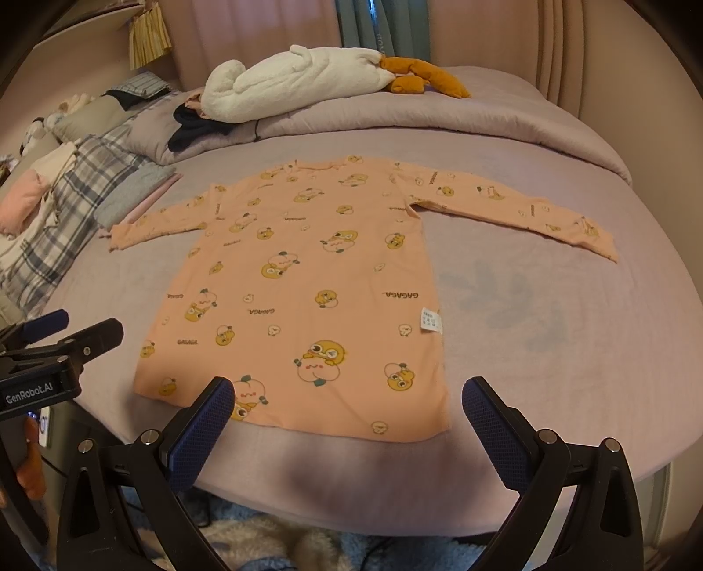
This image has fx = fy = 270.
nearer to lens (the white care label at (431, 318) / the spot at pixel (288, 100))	The white care label at (431, 318)
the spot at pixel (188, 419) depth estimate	72 mm
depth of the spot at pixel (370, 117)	513 mm
